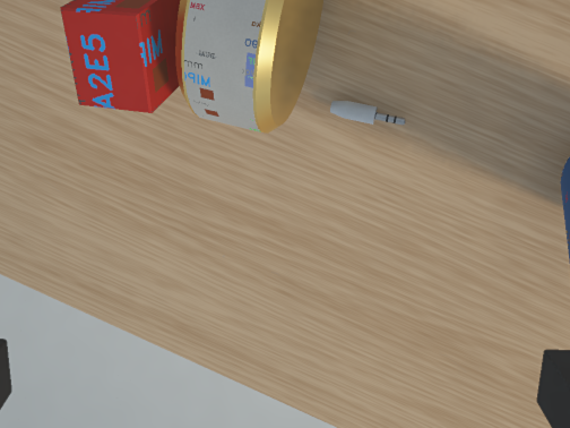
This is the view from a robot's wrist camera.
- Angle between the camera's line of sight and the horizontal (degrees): 51
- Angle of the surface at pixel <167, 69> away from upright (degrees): 0
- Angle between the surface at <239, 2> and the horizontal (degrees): 29
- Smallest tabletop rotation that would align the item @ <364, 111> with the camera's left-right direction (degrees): 5
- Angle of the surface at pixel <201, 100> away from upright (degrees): 62
